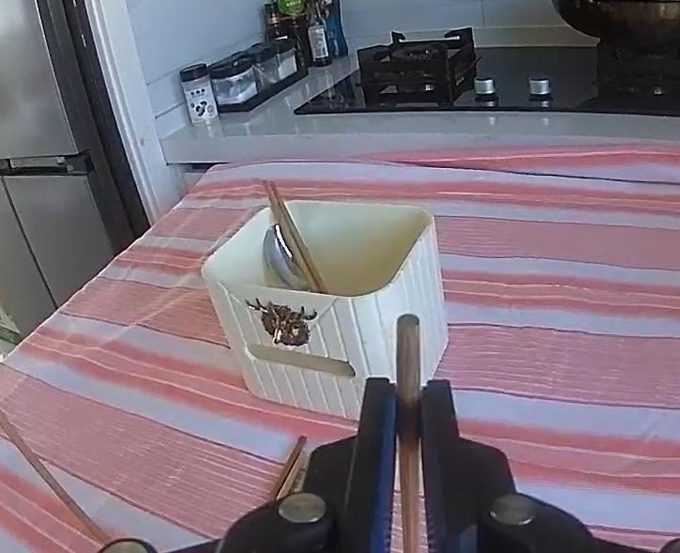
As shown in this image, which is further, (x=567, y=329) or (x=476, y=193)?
(x=476, y=193)

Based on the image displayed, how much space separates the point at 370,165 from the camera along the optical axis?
2.646ft

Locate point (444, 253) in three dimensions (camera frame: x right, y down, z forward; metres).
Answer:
(0.114, -0.025, 0.623)

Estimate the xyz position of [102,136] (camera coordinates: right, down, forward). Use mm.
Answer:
(-453, -255, 1002)

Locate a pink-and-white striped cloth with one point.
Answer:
(602,306)

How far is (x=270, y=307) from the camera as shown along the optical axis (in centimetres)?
40.9

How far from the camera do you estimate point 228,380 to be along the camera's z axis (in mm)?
519

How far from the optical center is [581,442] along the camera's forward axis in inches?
14.85

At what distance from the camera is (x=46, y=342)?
63.2cm

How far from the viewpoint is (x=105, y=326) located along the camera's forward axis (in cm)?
63.0

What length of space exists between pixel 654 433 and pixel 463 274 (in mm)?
268

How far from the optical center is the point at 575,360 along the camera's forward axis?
44.3cm

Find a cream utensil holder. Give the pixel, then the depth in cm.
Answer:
[335,315], 38.7 cm

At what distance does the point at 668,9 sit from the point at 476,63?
43.8 cm

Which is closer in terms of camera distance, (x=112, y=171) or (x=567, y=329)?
(x=567, y=329)

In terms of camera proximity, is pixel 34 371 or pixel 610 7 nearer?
pixel 34 371

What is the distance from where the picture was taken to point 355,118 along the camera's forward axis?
901 mm

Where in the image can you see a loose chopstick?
(290, 468)

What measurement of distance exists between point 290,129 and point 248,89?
233mm

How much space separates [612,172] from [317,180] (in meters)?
0.41
